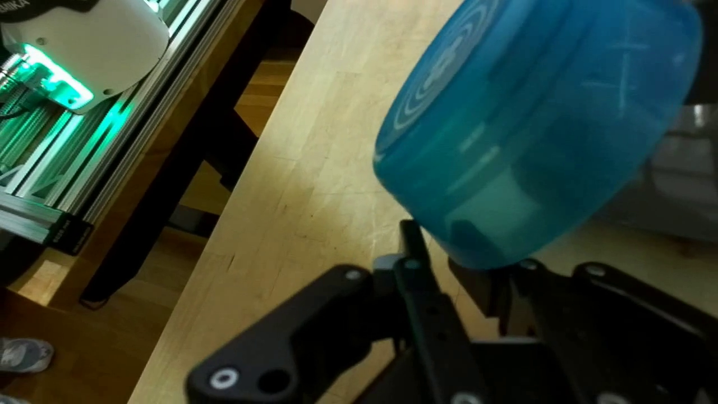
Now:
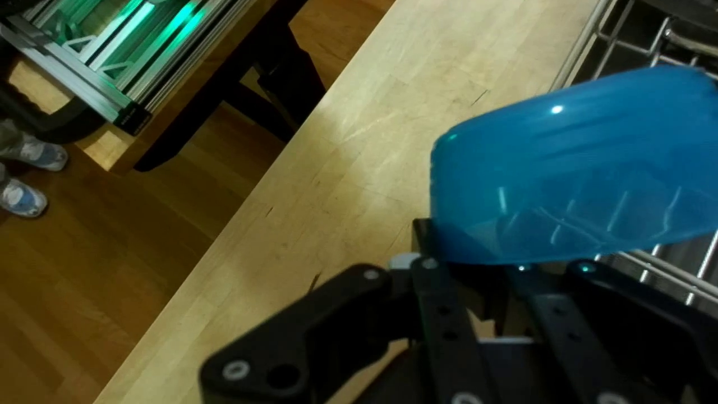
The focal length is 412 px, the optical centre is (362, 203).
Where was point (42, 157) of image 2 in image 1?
[25, 359]
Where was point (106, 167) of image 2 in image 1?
[44, 302]
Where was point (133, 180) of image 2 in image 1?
[126, 353]
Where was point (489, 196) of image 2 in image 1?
moved
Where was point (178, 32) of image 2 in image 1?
[106, 134]
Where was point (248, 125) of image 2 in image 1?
hidden
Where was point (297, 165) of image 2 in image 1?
[254, 197]
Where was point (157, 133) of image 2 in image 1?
[105, 248]
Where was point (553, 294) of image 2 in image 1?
on the gripper
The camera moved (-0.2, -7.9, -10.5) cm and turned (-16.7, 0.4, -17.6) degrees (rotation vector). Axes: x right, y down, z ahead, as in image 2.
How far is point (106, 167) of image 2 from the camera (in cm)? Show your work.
In image 1: (44, 302)
Lens distortion: small
Without the rotation = (44, 302) rotated by (16.7, -0.4, 17.6) degrees = (40, 80)
Shift in y = 80 - 167 = -87 px
Pixels from centre = 80 - 203 = -123 px
Depth = (focal length * move down - pixels from centre * move ahead) / shift = (412 * (-7.9) - (-123) * (-10.5)) / (-87) = (-3254.8 - 1291.5) / (-87) = -4546.3 / (-87) = 52.3 cm
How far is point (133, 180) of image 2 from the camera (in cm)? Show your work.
In image 1: (126, 353)
Lens distortion: small
Without the rotation = (126, 353) rotated by (16.7, -0.4, 17.6) degrees = (115, 154)
Shift in y = 154 - 180 = -26 px
Pixels from centre = 154 - 203 = -49 px
Depth = (focal length * move down - pixels from centre * move ahead) / shift = (412 * (-7.9) - (-49) * (-10.5)) / (-26) = (-3254.8 - 514.5) / (-26) = -3769.3 / (-26) = 145.0 cm
